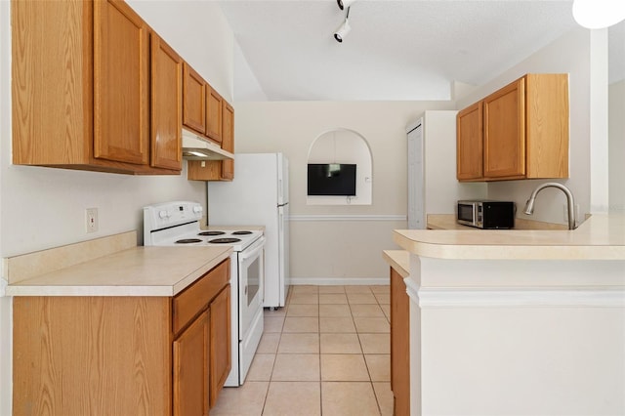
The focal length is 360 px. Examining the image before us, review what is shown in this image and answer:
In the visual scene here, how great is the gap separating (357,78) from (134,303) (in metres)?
4.27

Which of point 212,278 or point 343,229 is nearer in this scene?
point 212,278

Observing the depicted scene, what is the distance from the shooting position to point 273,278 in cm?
361

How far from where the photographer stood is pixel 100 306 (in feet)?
4.11

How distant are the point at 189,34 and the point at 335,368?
8.83ft

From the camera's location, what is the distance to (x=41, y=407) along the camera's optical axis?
1246 millimetres

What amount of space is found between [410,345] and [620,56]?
13.5 ft

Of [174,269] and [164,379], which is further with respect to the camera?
[174,269]

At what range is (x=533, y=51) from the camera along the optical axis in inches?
141

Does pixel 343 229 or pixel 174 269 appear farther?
pixel 343 229

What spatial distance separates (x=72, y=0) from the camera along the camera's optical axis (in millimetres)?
1232

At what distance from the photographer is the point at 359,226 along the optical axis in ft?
15.2

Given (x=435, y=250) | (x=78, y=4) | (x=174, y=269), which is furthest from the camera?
(x=174, y=269)

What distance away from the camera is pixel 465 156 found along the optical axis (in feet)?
11.7

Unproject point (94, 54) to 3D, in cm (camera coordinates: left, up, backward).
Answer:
(77, 54, -126)

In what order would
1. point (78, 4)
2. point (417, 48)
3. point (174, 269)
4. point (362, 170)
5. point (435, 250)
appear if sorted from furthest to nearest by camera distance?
point (362, 170) > point (417, 48) > point (174, 269) > point (78, 4) > point (435, 250)

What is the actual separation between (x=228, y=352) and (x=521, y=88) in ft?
8.88

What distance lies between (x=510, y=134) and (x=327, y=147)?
173 inches

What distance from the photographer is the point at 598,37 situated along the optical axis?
2.35m

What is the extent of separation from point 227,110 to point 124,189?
1359 millimetres

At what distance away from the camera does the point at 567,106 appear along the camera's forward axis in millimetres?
2562

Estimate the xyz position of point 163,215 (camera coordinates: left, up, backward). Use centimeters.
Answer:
(97, -5, -233)

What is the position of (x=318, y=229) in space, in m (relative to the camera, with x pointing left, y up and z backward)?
(-0.08, -0.28, -4.64)
